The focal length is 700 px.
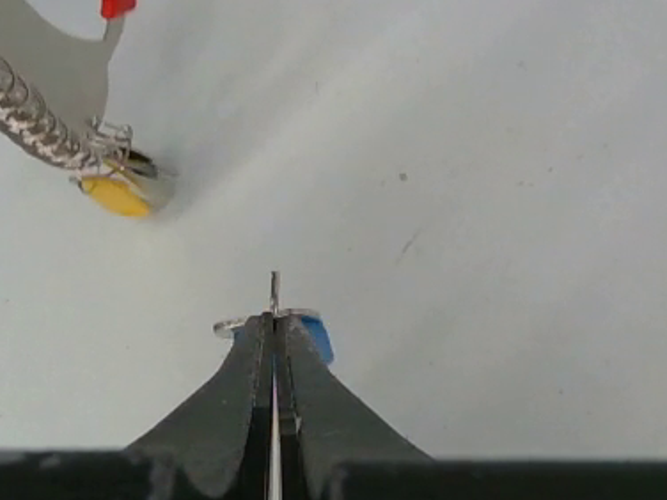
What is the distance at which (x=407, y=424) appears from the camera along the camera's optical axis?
0.32 m

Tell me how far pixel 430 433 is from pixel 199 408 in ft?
0.80

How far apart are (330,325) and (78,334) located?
0.13 m

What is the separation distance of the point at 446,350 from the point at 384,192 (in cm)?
8.5

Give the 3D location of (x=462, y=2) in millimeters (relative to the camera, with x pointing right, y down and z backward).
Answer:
(70, -136, -385)

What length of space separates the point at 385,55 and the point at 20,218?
21.9cm

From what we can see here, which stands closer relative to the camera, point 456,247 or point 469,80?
point 456,247

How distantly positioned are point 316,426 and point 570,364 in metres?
0.27

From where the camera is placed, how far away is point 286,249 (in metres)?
0.35

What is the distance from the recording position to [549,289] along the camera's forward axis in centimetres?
33.7

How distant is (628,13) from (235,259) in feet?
0.80

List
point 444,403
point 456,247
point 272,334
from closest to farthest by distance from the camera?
point 272,334, point 444,403, point 456,247

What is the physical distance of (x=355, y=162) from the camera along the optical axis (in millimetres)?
363

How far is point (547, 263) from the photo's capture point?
34.0cm

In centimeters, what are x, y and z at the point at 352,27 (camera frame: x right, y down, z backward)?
(1.0, -12.3, -38.6)

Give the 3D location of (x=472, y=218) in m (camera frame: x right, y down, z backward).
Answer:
(0.068, -0.015, -0.349)

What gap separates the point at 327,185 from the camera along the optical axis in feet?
1.18

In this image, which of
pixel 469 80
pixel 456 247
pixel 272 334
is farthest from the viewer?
pixel 469 80

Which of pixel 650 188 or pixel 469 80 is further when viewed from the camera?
pixel 469 80

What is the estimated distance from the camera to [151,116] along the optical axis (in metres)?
0.38

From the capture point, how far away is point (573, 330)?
33.0 cm

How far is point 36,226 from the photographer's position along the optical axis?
0.37 metres
